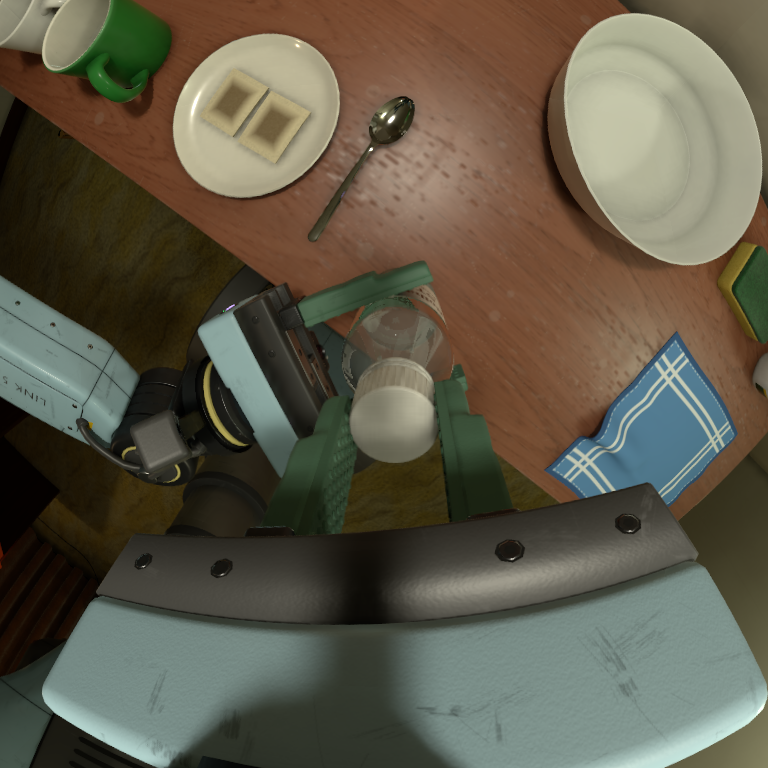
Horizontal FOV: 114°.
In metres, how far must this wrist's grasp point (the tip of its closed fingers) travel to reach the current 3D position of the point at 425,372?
0.020

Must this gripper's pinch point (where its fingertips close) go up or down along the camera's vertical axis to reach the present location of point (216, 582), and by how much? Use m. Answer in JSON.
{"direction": "down", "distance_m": 0.025}

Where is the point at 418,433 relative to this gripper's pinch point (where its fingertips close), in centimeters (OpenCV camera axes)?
(0.8, 0.8, -1.2)

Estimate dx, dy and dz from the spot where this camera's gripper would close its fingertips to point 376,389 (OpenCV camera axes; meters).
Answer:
(-0.007, -0.008, -0.019)

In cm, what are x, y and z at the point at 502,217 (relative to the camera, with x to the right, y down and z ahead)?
(9.5, -13.3, 27.9)

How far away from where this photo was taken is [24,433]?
1.486 m

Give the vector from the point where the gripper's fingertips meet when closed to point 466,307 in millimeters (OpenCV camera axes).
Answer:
(65, -74, 161)

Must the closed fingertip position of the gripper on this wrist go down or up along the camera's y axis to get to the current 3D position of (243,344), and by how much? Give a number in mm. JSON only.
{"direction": "up", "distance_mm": 32}

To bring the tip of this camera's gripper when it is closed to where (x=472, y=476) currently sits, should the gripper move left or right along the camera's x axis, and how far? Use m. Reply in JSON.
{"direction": "right", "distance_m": 0.017}

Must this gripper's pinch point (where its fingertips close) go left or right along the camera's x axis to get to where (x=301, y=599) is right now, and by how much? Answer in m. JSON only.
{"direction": "left", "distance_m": 0.017}

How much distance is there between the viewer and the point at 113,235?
1040mm

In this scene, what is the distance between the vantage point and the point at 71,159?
2.966 ft

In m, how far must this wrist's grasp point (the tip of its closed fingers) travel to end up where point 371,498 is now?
1.379

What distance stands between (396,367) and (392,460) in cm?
3.6

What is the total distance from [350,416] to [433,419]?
30mm

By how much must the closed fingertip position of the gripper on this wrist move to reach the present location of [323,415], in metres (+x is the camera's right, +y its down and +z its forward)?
(-0.026, 0.001, -0.015)

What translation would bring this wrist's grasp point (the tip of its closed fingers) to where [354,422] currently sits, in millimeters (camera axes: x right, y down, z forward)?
(-15, 4, -13)

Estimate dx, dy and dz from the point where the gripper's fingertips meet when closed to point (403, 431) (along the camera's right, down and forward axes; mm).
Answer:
(3, 7, -12)

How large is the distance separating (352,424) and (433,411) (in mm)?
30

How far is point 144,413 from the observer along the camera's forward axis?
22.6 cm
